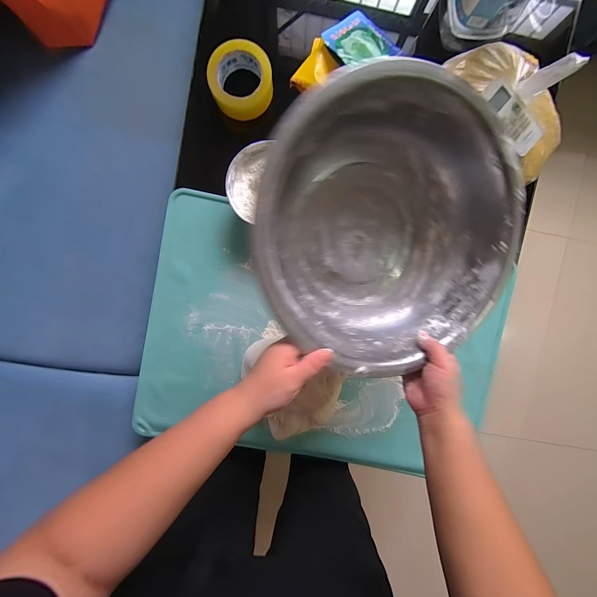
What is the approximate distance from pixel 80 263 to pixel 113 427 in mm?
409

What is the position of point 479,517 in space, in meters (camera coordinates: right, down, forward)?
(0.185, 0.224, 0.281)

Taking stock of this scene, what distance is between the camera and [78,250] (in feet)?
1.921

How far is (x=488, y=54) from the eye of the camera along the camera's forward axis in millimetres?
468

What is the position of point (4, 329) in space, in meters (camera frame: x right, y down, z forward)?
(-0.672, 0.071, 0.627)

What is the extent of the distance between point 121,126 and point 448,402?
0.749 m

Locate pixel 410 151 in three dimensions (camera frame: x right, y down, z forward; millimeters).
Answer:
(155, -203, 378)

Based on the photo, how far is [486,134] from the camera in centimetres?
32.6

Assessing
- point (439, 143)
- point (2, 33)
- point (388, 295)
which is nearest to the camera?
point (439, 143)

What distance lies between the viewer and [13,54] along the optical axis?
51.4 cm

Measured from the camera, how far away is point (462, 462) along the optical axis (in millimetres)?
304

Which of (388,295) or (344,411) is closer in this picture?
(388,295)

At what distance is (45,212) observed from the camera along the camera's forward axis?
0.562 m

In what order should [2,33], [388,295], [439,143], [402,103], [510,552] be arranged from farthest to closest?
[2,33] > [388,295] > [439,143] > [402,103] > [510,552]

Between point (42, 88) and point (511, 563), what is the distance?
0.993 meters

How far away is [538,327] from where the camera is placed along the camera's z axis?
1.191 meters

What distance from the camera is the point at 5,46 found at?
0.508 meters

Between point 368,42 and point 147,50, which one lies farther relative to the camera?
point 147,50

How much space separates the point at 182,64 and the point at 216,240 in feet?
1.265

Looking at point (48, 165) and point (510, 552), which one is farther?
point (48, 165)

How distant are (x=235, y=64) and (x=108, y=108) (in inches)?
10.73

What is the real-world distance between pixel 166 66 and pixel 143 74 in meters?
0.049

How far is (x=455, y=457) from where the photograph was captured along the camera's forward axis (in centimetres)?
30.9
